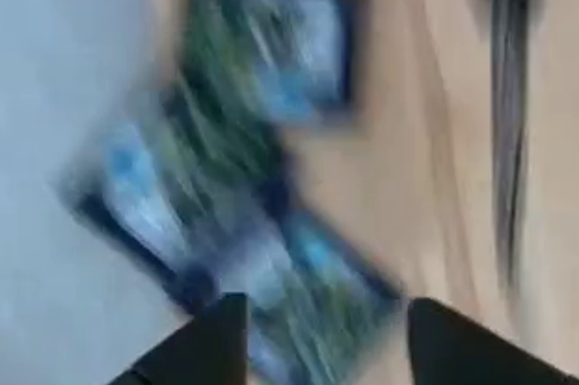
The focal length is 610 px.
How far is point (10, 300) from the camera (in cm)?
24.3
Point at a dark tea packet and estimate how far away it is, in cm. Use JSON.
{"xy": [274, 15], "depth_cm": 24.8}
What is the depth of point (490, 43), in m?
0.252
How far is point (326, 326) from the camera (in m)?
0.242
